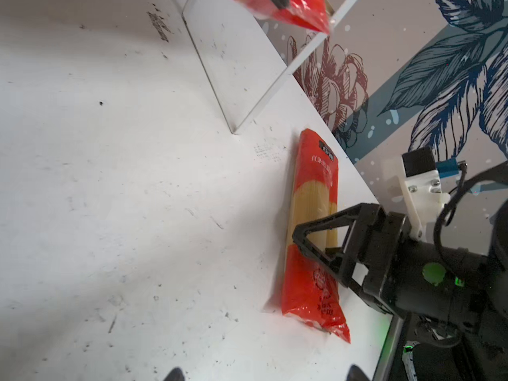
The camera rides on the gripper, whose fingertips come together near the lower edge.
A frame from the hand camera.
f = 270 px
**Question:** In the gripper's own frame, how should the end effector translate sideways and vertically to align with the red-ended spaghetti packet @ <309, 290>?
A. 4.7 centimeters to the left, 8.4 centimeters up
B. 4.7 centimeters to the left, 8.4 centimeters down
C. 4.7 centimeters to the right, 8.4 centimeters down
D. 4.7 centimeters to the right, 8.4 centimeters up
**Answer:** C.

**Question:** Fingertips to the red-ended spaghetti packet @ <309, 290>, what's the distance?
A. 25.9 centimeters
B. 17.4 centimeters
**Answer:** B.

